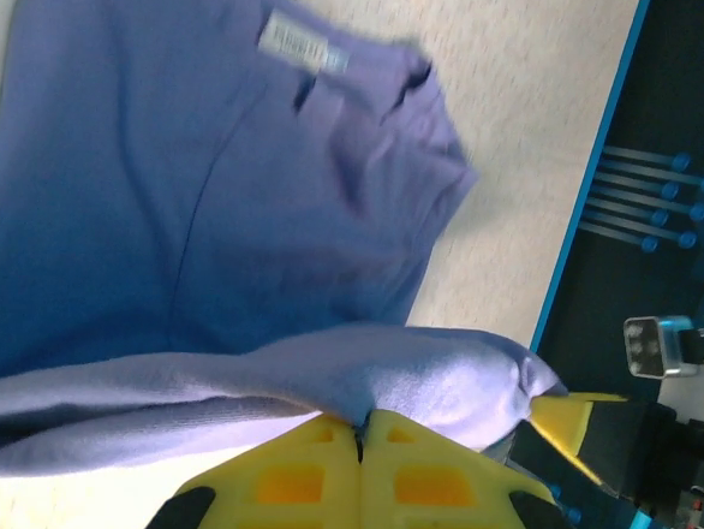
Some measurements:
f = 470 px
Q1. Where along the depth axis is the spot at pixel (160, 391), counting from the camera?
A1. 16.3 cm

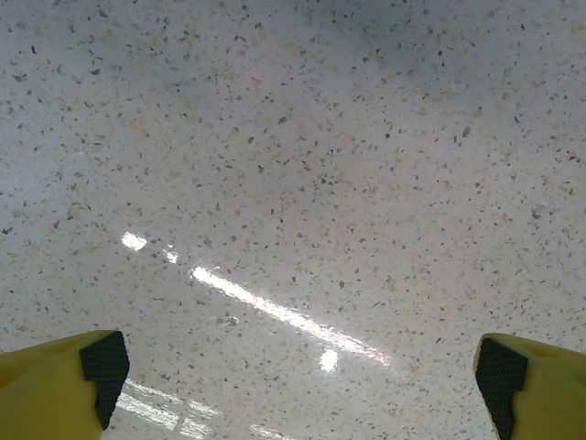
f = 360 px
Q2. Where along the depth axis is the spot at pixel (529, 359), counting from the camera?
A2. 7.3 cm

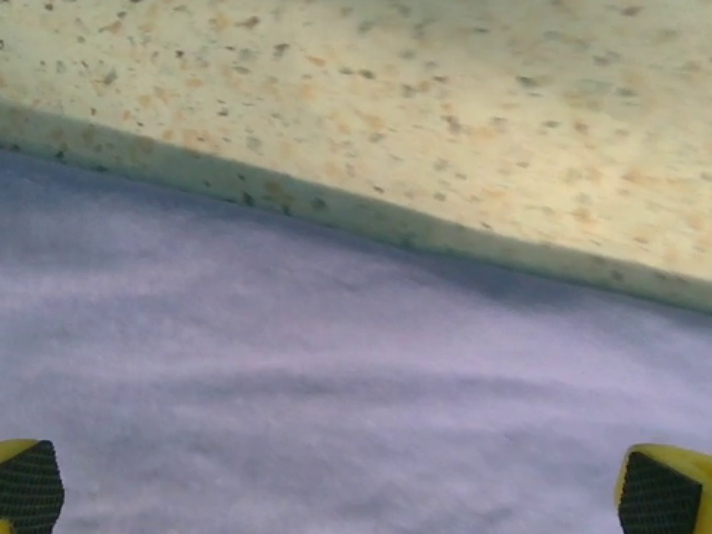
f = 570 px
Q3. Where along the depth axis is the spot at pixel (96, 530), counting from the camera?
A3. 14.9 cm

